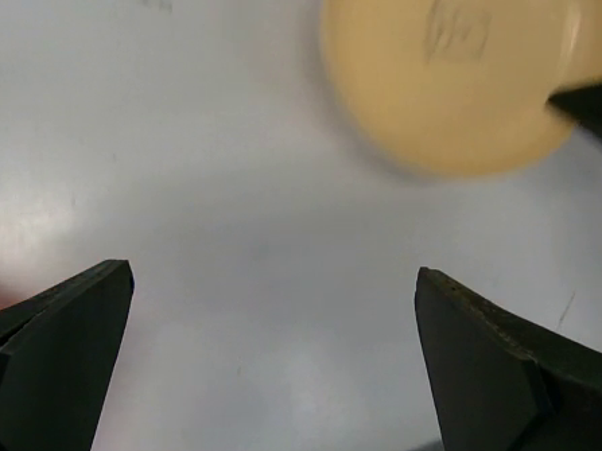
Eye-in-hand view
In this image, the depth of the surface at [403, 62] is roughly 35.0 cm.
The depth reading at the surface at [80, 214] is 35.1 cm.
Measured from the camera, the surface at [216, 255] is 38.3 cm away.
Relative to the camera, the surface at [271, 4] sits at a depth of 39.6 cm.
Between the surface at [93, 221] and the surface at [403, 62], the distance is 23.3 cm.
